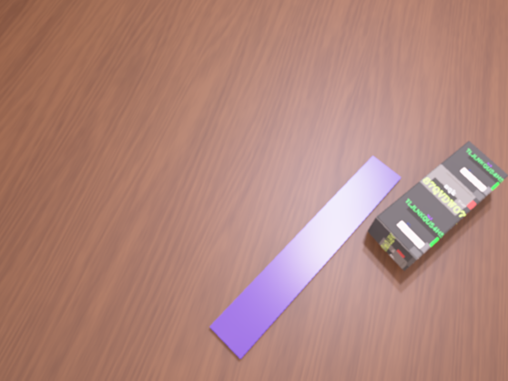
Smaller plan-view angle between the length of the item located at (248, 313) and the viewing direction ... 46 deg
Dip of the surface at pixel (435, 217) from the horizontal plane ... 0 deg
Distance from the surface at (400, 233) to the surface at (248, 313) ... 0.10 m
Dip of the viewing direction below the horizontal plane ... 65 deg
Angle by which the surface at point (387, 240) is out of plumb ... 0 deg
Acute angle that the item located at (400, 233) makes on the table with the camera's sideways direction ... 37 deg
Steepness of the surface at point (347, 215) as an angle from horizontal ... 0 deg
